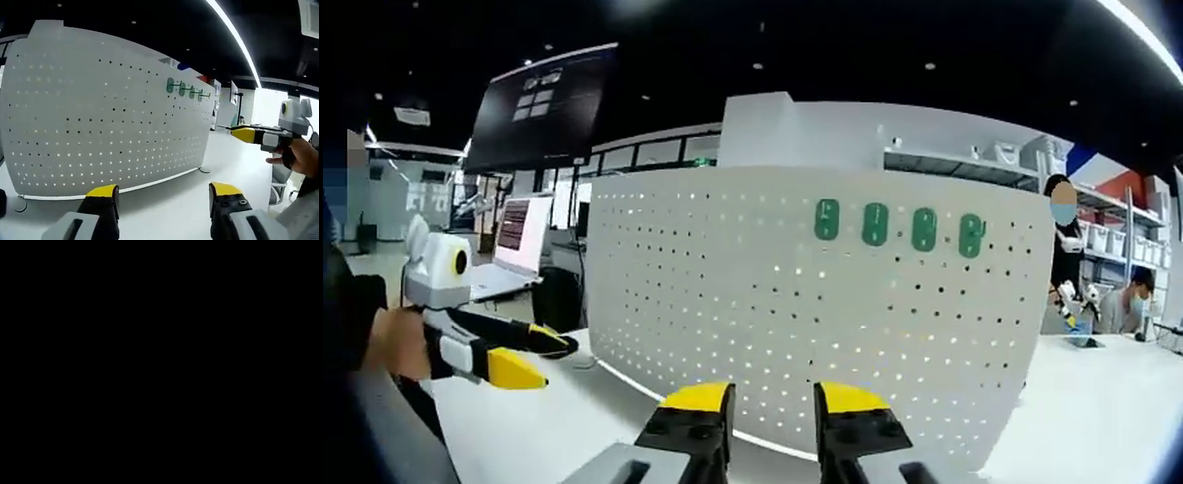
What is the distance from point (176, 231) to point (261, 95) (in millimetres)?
5978

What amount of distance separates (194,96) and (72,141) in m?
0.40

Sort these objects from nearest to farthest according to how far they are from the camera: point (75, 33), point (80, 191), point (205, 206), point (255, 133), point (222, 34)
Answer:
point (255, 133) < point (80, 191) < point (205, 206) < point (75, 33) < point (222, 34)

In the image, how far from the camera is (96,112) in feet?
0.82

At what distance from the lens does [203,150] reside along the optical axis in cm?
54.1

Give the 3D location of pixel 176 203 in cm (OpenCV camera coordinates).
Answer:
(4.7, 23.0, 29.9)

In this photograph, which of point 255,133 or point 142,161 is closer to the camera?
point 255,133

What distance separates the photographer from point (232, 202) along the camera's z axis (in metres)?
0.07

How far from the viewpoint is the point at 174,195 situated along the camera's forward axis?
33.6 cm

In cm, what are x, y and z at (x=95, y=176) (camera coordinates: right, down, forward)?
(-15.8, 13.7, 26.4)

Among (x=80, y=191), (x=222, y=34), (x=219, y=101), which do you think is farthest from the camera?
(x=219, y=101)

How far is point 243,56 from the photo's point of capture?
283.3cm

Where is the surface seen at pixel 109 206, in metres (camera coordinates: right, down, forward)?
(-0.034, 0.058, 0.067)

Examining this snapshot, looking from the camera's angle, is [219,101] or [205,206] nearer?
[205,206]

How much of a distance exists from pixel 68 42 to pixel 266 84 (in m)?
6.05

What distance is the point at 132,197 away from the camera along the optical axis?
300mm

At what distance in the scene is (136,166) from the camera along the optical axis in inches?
13.19

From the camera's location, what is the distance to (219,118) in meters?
4.96

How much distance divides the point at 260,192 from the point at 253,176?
149 millimetres

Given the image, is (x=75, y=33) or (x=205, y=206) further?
(x=75, y=33)

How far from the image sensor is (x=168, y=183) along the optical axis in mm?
401

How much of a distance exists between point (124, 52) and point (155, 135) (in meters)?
0.23

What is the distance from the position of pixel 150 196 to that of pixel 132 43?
3233 millimetres
